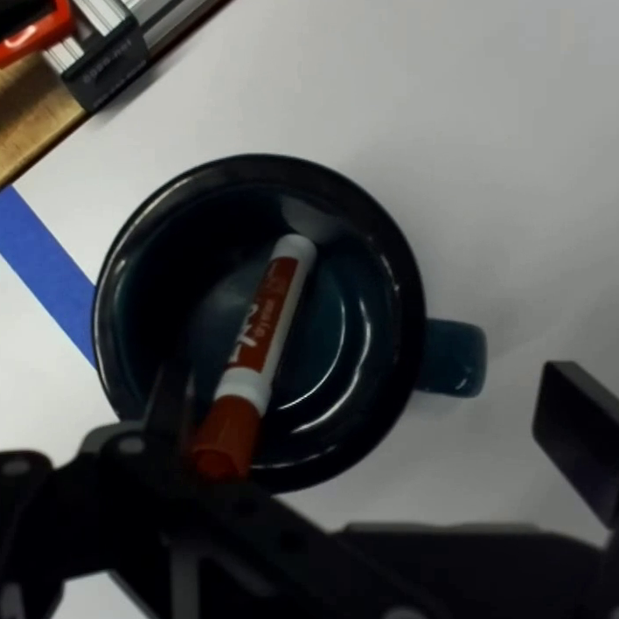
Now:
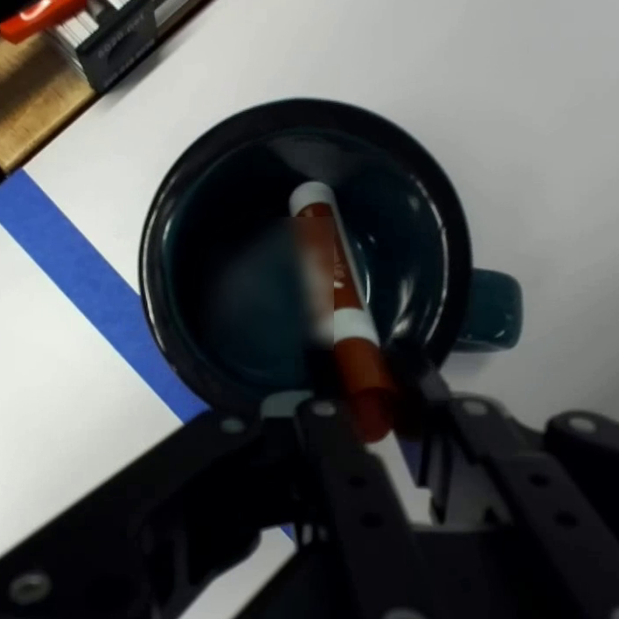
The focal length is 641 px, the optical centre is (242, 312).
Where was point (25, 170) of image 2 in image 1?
[14, 187]
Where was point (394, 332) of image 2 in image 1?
[353, 382]
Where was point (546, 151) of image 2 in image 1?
[542, 189]
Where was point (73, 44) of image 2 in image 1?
[58, 69]
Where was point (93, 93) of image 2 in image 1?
[84, 112]
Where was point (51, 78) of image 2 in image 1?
[43, 95]
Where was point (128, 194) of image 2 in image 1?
[114, 215]
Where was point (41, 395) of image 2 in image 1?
[20, 408]
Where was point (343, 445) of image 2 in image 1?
on the gripper
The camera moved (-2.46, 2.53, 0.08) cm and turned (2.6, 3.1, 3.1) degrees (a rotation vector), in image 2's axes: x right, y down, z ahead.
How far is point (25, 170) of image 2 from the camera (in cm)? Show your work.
Match in image 1: (14, 187)
Lens distortion: small
Without the rotation = (14, 187) rotated by (-2.6, -3.1, -3.1) degrees = (-30, 228)
Parallax in y = 228 − 170 = 58 px
Pixels from centre = 228 − 312 = -84 px
Depth = (focal length × move down − pixels from centre × move ahead) ÷ parallax = (641 × 2.53 − (-84) × 0.08) ÷ 58 = (1621.73 − (-6.72)) ÷ 58 = 1628.45 ÷ 58 = 28.1 cm
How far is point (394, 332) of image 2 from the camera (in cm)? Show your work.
Match in image 1: (353, 382)
Lens distortion: small
Without the rotation = (353, 382) rotated by (-2.6, -3.1, -3.1) degrees = (323, 406)
Parallax in y = 406 − 332 = 74 px
Pixels from centre = 406 − 312 = 94 px
Depth = (focal length × move down − pixels from centre × move ahead) ÷ parallax = (641 × 2.53 − 94 × 0.08) ÷ 74 = (1621.73 − 7.52) ÷ 74 = 1614.21 ÷ 74 = 21.8 cm
